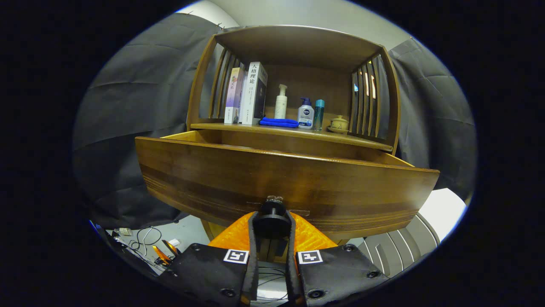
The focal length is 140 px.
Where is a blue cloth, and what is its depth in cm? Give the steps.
Location: (267, 122)
Opposite edges: (260, 120), (298, 124)
Span in the image = sqrt((298 - 260)**2 + (124 - 120)**2) = 38 px
Physical span ~ 13.1 cm
Distance = focal length * physical span / span in the image = 140 * 13.1 / 38 = 48.3 cm
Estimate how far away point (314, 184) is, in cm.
14.9
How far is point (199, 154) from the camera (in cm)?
14.8
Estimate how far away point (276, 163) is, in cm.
14.3
